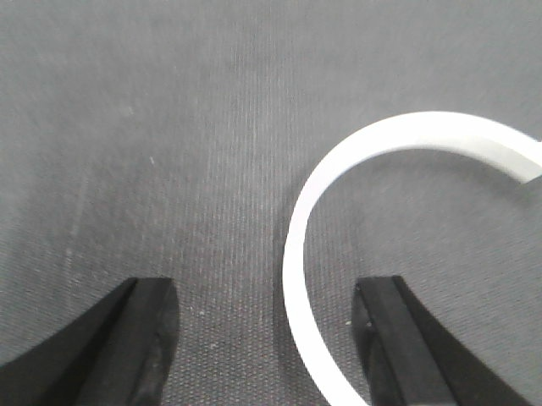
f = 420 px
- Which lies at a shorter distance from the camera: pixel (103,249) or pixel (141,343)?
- Pixel (141,343)
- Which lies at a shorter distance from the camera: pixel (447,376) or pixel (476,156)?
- Pixel (447,376)
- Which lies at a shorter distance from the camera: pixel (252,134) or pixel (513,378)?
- Pixel (513,378)
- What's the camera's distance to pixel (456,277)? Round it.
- 21 cm
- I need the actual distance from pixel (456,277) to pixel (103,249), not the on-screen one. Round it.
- 17 cm
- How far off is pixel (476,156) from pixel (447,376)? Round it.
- 18 cm
